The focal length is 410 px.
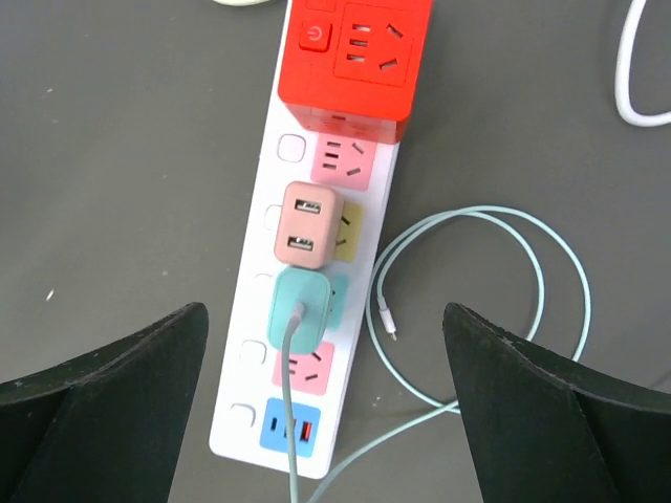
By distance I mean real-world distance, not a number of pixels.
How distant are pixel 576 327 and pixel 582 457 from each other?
0.224 meters

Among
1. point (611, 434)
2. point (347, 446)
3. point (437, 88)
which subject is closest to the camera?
point (611, 434)

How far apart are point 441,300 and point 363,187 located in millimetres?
92

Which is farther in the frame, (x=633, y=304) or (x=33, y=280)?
(x=33, y=280)

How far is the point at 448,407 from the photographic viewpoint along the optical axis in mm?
272

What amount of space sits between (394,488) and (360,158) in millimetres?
225

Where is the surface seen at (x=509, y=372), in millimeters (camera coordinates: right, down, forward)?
(41, 28, 96)

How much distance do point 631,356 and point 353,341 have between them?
0.180m

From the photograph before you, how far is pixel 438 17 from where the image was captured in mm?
250

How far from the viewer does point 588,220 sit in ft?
0.833

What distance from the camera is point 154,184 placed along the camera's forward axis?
27.6 cm

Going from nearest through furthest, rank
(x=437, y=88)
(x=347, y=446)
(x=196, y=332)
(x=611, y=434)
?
(x=611, y=434) < (x=196, y=332) < (x=437, y=88) < (x=347, y=446)

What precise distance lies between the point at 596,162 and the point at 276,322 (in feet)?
0.705

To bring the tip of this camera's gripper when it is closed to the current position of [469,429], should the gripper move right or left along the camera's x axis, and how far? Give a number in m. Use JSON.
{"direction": "right", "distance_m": 0.044}

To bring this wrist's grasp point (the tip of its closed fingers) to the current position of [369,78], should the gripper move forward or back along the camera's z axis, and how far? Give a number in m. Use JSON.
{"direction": "forward", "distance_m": 0.024}

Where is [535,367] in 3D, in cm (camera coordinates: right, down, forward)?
(4.5, 2.5, 9.2)

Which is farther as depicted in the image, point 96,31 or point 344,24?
point 96,31

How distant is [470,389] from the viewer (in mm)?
122

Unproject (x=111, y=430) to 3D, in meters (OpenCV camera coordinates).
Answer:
(-0.046, 0.036, 0.083)

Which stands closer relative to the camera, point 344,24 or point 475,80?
point 344,24

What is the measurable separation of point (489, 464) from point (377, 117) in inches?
5.28

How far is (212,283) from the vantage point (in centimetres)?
28.0

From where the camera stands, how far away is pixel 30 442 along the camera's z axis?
0.198 feet

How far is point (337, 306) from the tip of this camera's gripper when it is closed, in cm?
9.3

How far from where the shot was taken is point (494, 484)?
0.338 ft

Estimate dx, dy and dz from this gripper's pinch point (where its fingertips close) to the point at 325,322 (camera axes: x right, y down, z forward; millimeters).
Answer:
(-1, 13, 54)

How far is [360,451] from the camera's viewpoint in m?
0.282
